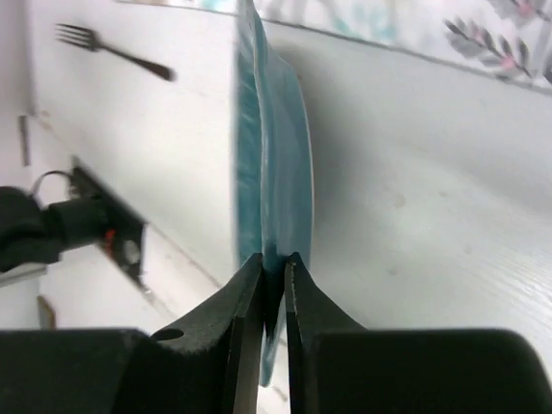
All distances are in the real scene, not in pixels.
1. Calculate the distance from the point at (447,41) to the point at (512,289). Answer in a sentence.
I get 13.0 cm.
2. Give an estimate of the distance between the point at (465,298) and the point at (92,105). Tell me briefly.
47.7 cm or so.
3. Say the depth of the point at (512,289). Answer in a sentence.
It's 18.9 cm away.
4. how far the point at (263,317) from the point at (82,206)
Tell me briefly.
Best guess: 45.8 cm.
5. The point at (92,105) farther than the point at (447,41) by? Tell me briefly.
by 30.5 cm
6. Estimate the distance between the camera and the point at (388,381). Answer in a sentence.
I'd estimate 3.0 cm.
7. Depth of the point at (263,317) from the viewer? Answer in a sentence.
I'd say 9.8 cm.
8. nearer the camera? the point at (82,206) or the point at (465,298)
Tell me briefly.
Closer: the point at (465,298)
